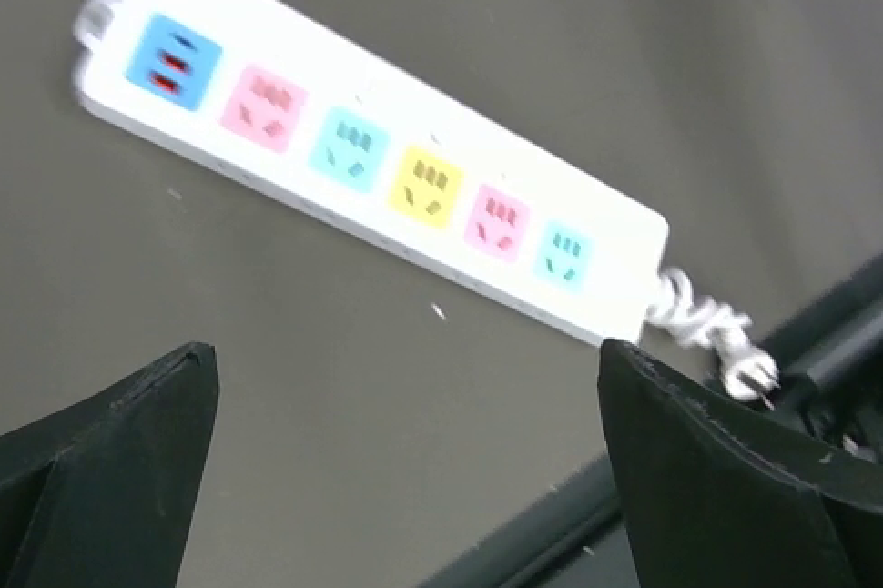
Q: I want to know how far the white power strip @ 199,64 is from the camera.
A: about 302 millimetres
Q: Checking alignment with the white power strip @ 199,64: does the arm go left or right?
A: left
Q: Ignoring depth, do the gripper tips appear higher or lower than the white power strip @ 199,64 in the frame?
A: lower
